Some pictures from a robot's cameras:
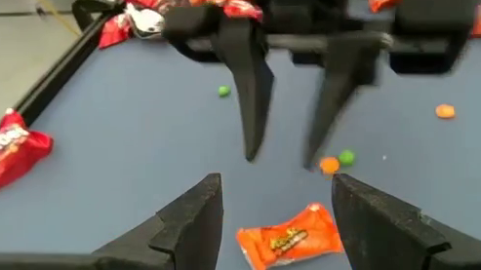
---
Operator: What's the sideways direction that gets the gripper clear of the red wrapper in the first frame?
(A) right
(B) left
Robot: A
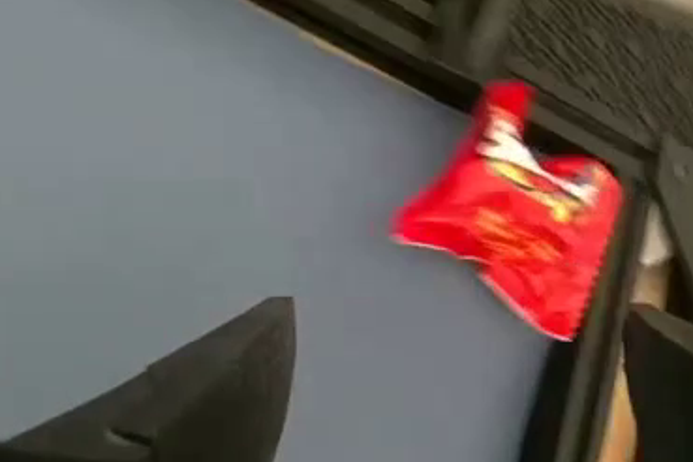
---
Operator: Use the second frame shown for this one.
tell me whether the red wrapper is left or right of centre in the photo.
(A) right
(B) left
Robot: A
